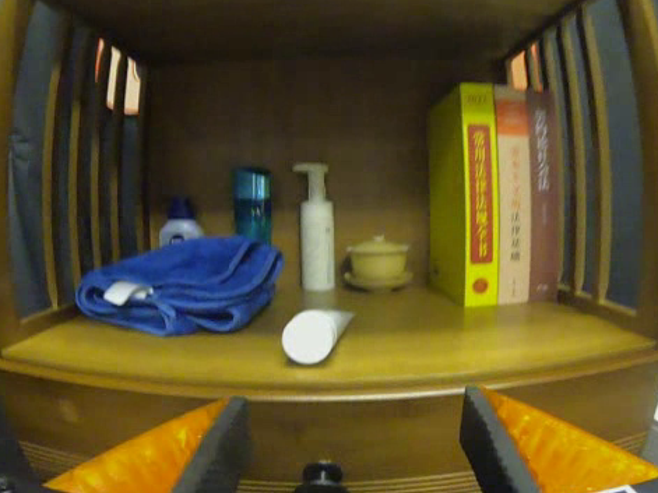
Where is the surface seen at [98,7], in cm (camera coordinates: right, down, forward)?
(-27.2, -30.9, 41.0)

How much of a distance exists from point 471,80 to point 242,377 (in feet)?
1.891

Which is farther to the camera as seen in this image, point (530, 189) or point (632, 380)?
point (530, 189)

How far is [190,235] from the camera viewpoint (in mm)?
628

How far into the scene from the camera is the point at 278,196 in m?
0.648

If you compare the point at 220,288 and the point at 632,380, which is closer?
the point at 632,380

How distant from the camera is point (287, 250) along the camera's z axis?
658 mm

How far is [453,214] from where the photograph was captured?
541 millimetres

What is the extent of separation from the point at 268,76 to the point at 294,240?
0.922 ft

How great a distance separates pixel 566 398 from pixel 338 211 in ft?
1.430

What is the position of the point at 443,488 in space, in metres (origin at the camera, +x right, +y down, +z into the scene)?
(0.082, 0.209, 0.290)

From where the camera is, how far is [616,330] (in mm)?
357

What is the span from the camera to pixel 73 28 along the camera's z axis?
421 millimetres

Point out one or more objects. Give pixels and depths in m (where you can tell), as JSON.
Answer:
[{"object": "white pump bottle", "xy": [316, 229], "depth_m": 0.610}, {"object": "countertop stand small bottles", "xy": [250, 203], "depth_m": 0.621}, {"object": "folded blue towel", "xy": [180, 284], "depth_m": 0.430}, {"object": "small lidded cup", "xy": [377, 261], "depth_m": 0.591}, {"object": "white tube", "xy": [315, 334], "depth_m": 0.340}, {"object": "round dark knob", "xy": [322, 489]}]

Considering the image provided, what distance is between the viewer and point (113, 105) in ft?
1.877

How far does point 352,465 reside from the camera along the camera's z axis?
0.947 ft

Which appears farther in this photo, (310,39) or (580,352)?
(310,39)

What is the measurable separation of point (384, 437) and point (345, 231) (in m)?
0.405
